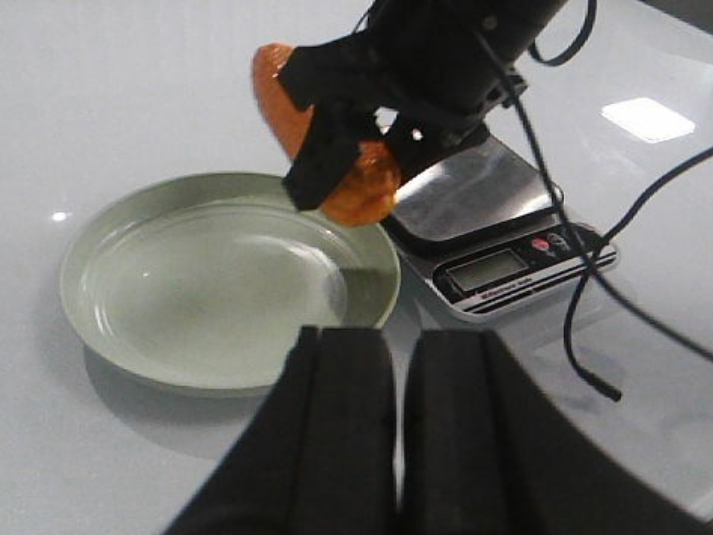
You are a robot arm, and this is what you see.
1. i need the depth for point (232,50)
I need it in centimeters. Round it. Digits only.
75
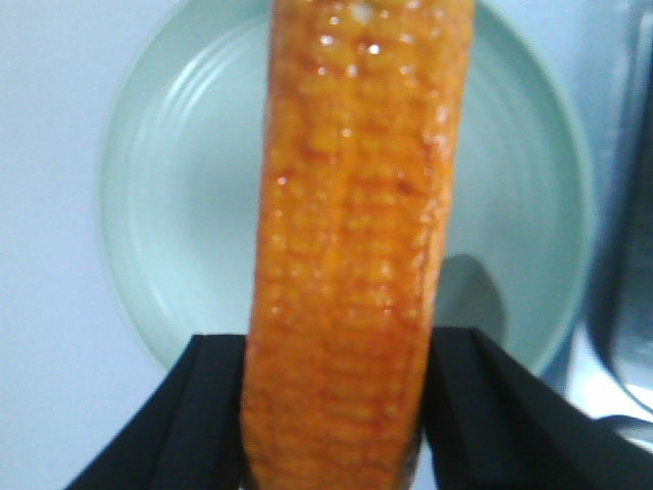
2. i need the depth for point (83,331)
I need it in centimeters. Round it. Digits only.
26
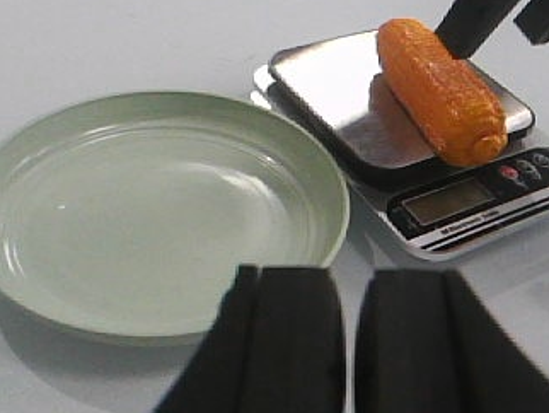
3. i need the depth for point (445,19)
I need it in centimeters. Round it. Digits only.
45
